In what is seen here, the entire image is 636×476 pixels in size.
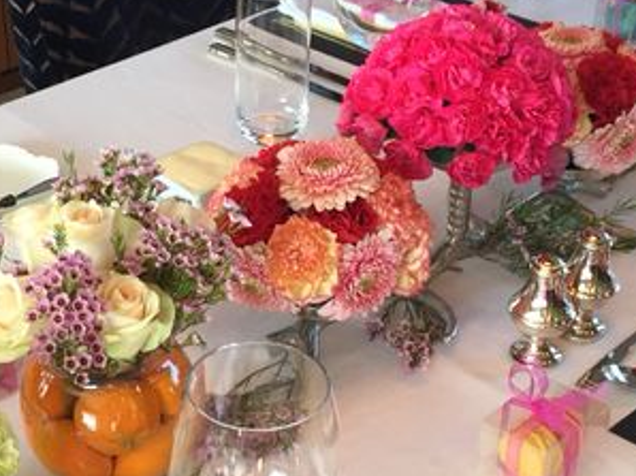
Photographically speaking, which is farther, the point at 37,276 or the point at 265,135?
the point at 265,135

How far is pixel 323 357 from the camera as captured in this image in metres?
1.09

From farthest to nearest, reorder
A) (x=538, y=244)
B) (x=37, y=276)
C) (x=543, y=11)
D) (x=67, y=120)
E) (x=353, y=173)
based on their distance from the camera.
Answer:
1. (x=543, y=11)
2. (x=67, y=120)
3. (x=538, y=244)
4. (x=353, y=173)
5. (x=37, y=276)

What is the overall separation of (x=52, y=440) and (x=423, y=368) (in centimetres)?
33

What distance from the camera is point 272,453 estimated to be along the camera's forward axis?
2.28 ft

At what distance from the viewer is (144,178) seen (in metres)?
0.87

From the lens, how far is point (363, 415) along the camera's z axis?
1031mm

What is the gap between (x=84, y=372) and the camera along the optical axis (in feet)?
2.78

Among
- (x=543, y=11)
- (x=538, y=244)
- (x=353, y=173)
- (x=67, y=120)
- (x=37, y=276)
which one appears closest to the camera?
(x=37, y=276)

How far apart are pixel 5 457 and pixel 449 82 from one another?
0.46 meters

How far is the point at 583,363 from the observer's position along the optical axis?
110 cm

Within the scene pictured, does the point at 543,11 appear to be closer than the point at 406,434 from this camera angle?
No

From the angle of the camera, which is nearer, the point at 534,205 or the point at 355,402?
the point at 355,402

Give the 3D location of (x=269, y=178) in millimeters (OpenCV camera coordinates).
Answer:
(-38, -47, 1018)

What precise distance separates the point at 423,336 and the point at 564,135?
0.21 metres

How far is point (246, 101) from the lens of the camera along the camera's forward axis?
141cm

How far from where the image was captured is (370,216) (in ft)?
3.32

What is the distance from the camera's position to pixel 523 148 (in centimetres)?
105

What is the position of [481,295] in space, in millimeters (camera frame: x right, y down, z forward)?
(150, 54, 1189)

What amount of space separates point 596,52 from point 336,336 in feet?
1.19

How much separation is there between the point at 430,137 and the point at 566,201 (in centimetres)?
28

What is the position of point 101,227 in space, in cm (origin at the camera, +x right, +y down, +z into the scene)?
(-14, -1, 84)

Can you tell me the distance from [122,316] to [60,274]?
0.16 feet
